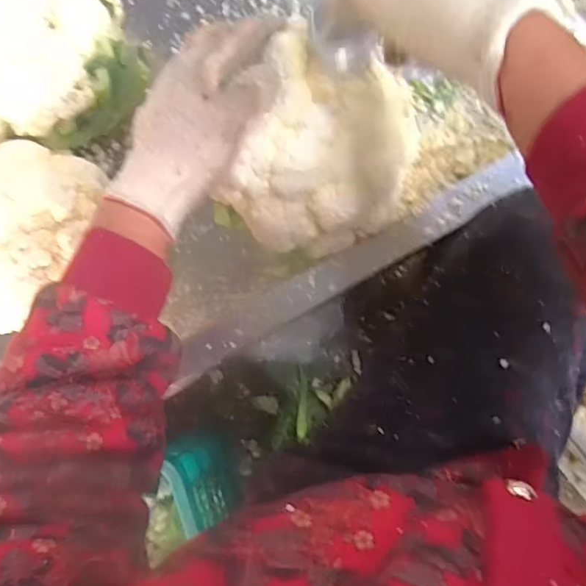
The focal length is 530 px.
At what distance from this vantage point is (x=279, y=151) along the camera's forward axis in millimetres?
369

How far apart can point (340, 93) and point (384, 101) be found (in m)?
0.036

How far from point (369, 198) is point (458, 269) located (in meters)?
0.086

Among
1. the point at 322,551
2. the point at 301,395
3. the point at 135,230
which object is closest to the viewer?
the point at 322,551

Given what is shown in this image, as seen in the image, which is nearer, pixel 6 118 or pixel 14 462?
pixel 14 462

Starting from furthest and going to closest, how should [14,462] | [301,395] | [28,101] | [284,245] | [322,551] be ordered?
[301,395]
[28,101]
[284,245]
[14,462]
[322,551]

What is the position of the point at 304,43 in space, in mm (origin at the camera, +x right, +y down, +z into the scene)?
(8, -177, 376)

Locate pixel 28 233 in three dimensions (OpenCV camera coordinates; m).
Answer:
(-0.213, -0.048, 0.422)

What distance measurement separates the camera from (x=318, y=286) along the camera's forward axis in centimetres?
45.6

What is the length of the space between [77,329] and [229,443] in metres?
0.644

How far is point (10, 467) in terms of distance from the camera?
284 millimetres

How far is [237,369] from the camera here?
0.918m

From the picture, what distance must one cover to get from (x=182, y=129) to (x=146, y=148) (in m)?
0.033

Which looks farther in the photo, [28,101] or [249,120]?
[28,101]

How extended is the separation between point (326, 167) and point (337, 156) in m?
0.011

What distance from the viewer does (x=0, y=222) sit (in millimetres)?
419

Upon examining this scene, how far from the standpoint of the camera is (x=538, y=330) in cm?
37.8

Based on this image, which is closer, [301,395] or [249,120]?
[249,120]

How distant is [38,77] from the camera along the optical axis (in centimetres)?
45.7

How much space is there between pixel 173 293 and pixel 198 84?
239 millimetres

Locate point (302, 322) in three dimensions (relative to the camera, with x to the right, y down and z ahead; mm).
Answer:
(14, 42, 758)

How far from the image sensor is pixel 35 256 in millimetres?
425

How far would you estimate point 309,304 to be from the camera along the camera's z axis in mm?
454
